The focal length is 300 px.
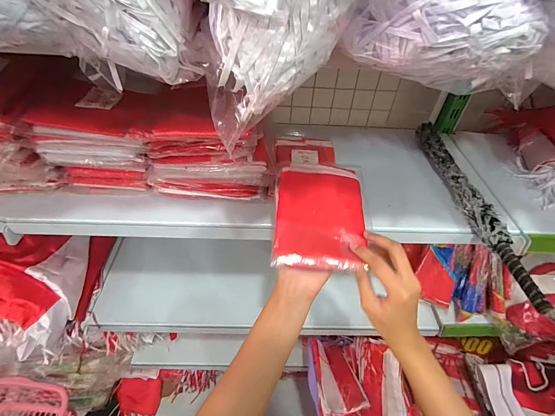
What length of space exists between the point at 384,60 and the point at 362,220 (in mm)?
224

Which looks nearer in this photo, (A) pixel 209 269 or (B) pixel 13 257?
(B) pixel 13 257

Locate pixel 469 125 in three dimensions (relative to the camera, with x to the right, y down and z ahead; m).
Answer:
(0.510, -0.218, 0.805)

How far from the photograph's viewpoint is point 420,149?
2.278 ft

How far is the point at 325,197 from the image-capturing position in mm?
429

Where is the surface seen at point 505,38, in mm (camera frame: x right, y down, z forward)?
(157, -117, 209)

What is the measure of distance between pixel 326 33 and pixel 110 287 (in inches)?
33.14

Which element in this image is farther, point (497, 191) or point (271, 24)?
point (497, 191)

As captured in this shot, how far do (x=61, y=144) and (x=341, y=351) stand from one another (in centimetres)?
84.8

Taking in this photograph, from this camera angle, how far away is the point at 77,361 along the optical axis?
1065 mm

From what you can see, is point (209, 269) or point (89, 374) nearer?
point (209, 269)

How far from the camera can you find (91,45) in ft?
0.786

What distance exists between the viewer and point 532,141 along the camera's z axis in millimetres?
693

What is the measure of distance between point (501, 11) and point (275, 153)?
474mm

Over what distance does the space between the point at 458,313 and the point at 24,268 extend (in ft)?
3.422

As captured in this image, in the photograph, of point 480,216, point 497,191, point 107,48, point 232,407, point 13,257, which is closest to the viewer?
point 107,48

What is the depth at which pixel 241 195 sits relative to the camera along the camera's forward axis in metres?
0.530

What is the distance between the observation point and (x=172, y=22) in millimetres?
221

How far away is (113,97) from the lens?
52.0 centimetres

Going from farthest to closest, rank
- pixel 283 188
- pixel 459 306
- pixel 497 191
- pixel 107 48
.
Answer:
pixel 459 306 > pixel 497 191 > pixel 283 188 > pixel 107 48

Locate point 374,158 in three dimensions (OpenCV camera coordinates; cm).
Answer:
(20.6, -10.5, 64.5)

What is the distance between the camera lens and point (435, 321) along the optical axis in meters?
0.775

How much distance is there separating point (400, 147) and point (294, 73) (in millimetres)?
536
